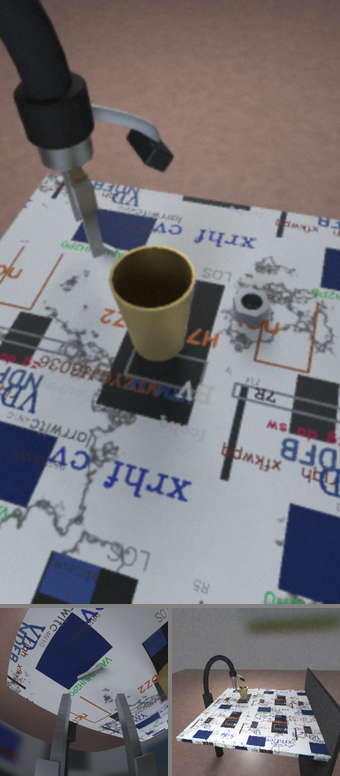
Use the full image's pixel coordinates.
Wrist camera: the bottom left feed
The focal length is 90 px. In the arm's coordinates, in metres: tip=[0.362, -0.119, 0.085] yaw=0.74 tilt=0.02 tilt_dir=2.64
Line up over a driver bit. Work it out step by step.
Driver bit: pixel (89, 672)
Where the gripper would land: (92, 681)
Offset right in the image ≈ -0.005 m
Offset up in the image ≈ 0.021 m
Image right, in the arm's axes = (cos(yaw), sin(yaw)) = (cos(0.74), sin(0.74)) = (0.738, 0.674)
Image up, in the arm's axes = (-sin(yaw), cos(yaw)) = (-0.674, 0.738)
Move = offset right × image right + offset up × image up = -0.005 × (0.738, 0.674) + 0.021 × (-0.674, 0.738) = (-0.018, 0.012) m
New position = tip + move = (0.362, -0.119) + (-0.018, 0.012) = (0.344, -0.107) m
Distance to move = √((-0.018)² + 0.012²) = 0.022 m
Lined up to begin with (within 0.02 m)? 0.022 ≥ 0.02, so no
